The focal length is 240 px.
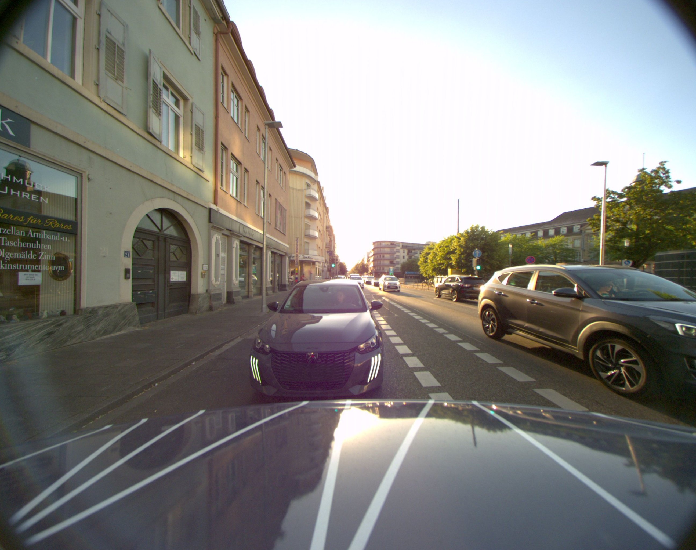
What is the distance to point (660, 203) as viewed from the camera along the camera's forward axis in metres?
12.6

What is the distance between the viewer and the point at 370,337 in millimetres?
3123

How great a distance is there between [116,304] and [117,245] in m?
1.35

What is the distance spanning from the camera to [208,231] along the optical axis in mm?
8933

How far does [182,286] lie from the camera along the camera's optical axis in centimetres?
811

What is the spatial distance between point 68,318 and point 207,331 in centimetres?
261

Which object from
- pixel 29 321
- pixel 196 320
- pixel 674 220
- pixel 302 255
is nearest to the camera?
pixel 29 321

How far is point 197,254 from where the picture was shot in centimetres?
847

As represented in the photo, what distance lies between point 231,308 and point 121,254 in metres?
5.08

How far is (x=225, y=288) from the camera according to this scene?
10.8m

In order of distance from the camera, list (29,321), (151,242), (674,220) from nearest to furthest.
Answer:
(29,321) → (151,242) → (674,220)

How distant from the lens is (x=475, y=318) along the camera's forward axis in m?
9.05

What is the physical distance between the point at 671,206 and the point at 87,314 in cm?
2372

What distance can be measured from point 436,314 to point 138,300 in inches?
377

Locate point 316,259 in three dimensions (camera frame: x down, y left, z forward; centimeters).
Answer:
(-268, 495, 3678)

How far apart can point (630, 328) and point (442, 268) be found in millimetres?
33320

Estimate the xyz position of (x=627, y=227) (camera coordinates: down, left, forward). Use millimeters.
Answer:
(-3053, -16776, 14734)

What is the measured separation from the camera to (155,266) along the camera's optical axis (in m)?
6.93

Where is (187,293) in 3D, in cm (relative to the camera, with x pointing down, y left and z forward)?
(54, 553, 836)

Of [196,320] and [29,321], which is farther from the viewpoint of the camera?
[196,320]

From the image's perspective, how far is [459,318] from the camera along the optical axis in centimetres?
897

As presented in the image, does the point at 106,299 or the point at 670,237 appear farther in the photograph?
the point at 670,237

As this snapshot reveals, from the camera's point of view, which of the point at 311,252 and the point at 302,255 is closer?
the point at 302,255
